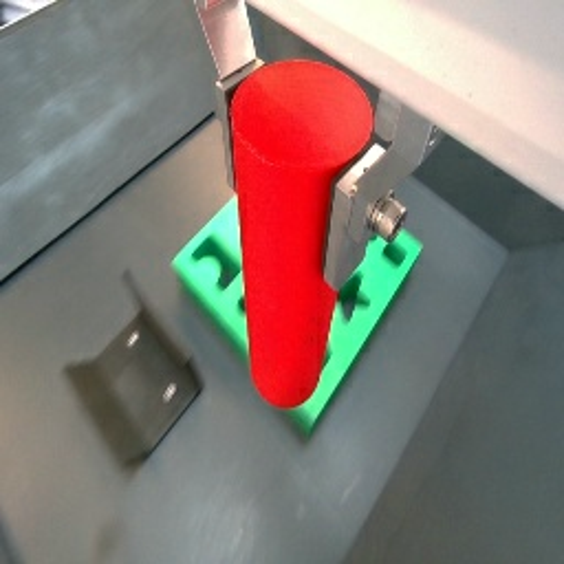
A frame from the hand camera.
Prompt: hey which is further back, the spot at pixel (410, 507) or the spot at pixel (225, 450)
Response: The spot at pixel (225, 450), by depth.

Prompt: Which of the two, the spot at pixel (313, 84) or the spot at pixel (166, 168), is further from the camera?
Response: The spot at pixel (166, 168) is the farther one.

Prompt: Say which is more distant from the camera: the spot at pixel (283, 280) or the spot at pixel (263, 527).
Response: Probably the spot at pixel (263, 527).

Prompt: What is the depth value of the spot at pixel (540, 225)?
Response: 45.6cm.

